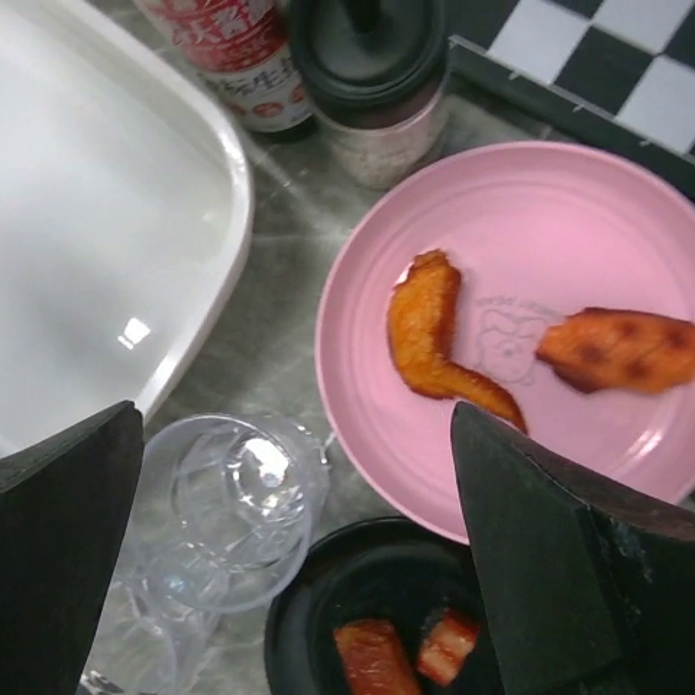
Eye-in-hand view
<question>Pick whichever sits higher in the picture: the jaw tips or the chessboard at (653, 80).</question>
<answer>The chessboard at (653, 80)</answer>
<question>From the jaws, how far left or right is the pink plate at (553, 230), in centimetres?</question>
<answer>Right 12.7 cm</answer>
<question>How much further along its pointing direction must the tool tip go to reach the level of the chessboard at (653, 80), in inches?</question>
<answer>Roughly 7.5 in</answer>
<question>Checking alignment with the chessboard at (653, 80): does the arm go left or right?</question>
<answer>Right</answer>
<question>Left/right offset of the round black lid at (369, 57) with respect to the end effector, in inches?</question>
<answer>Right 1.0 in</answer>
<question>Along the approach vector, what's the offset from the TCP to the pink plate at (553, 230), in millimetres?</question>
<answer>Roughly 151 mm</answer>
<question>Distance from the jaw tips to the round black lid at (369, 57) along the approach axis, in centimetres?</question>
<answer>Roughly 13.3 cm</answer>
